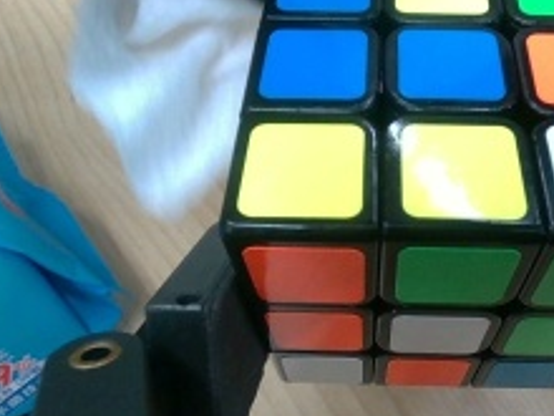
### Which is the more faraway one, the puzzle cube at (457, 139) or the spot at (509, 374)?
the spot at (509, 374)

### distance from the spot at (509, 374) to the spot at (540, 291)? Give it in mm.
about 31 millimeters

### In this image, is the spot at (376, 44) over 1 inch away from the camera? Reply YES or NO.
YES

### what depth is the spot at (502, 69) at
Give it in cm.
about 6.5 centimeters

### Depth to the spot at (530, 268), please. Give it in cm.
about 5.7 centimeters

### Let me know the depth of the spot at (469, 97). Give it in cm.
about 6.2 centimeters

